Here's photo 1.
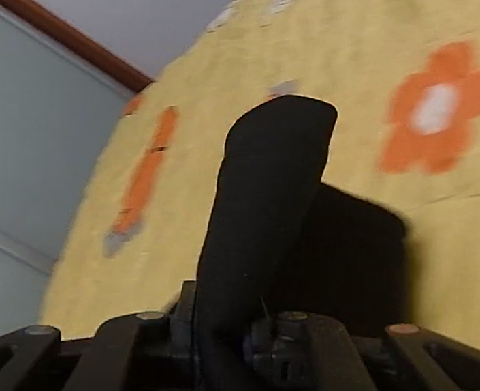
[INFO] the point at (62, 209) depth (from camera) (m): 1.24
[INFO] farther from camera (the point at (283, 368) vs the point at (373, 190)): point at (373, 190)
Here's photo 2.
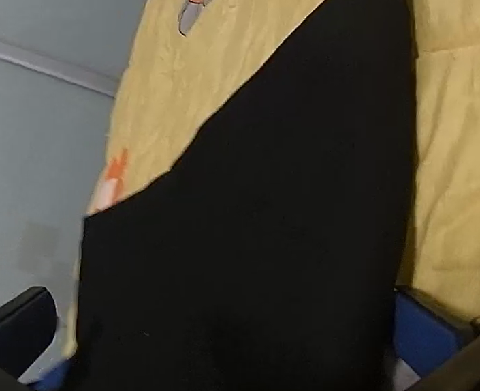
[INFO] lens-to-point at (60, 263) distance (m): 0.83
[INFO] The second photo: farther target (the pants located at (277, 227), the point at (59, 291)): point at (59, 291)
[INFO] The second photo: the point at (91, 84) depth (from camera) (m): 0.96
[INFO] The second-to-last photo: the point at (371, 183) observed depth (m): 0.30
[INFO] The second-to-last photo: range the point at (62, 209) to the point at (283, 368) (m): 1.23
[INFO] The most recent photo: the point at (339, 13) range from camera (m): 0.19
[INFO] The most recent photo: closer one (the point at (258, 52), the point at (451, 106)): point at (451, 106)
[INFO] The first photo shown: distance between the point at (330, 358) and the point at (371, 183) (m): 0.23
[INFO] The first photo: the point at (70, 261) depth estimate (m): 0.75
